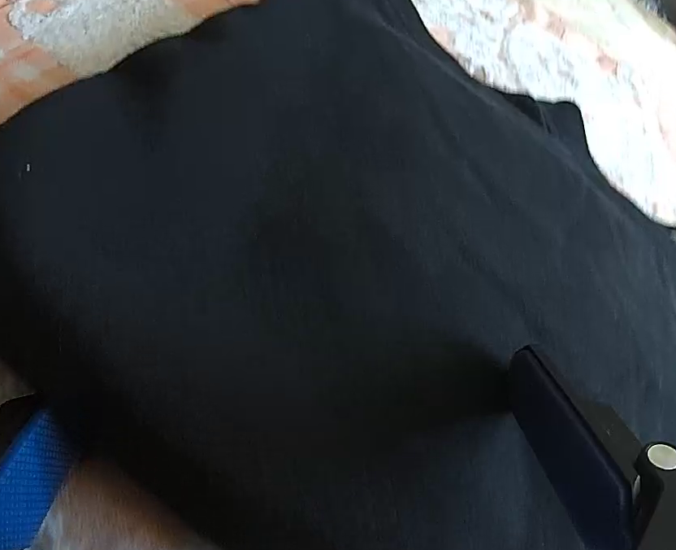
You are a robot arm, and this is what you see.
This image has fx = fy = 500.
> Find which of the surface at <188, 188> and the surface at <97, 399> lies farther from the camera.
the surface at <188, 188>
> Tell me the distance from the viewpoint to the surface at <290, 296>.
0.11 metres
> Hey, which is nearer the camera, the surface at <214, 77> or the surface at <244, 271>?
the surface at <244, 271>
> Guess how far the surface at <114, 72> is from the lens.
0.12 metres
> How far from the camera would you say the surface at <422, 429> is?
0.10 metres
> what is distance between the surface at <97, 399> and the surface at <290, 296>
0.05 metres
